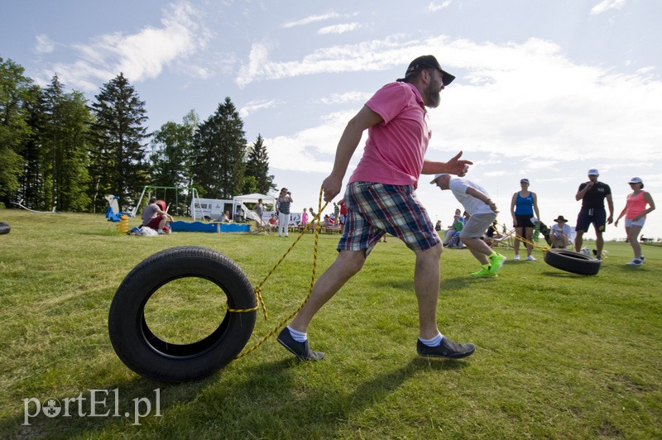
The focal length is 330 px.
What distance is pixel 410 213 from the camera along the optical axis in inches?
92.0

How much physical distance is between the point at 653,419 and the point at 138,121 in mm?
55036

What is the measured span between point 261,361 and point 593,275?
6.85m

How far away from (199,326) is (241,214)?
30.8m

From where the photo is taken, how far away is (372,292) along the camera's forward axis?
4.27 m

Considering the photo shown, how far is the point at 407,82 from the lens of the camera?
269 centimetres

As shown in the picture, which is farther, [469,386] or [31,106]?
[31,106]

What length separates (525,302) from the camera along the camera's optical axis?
4.02m

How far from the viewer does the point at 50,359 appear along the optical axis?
2248mm

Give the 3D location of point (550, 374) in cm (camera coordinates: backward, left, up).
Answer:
(-218, -145, -102)

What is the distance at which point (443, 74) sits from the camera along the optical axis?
2723 millimetres

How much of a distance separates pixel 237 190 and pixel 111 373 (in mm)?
48898

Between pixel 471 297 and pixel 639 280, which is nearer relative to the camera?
pixel 471 297

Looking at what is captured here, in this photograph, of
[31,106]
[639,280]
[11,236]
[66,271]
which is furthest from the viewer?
[31,106]

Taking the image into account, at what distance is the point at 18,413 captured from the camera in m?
1.66

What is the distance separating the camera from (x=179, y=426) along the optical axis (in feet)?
5.11

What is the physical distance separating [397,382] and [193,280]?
3.14 meters

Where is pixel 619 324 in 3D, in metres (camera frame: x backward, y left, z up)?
(-3.23, -2.83, -1.03)

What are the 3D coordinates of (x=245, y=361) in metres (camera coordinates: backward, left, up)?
(-2.30, 0.60, -0.99)

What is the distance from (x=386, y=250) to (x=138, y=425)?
9.43m

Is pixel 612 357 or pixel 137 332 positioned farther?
pixel 612 357

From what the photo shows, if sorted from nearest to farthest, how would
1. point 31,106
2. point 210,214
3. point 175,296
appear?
1. point 175,296
2. point 210,214
3. point 31,106

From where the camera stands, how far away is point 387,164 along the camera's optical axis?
2418 millimetres
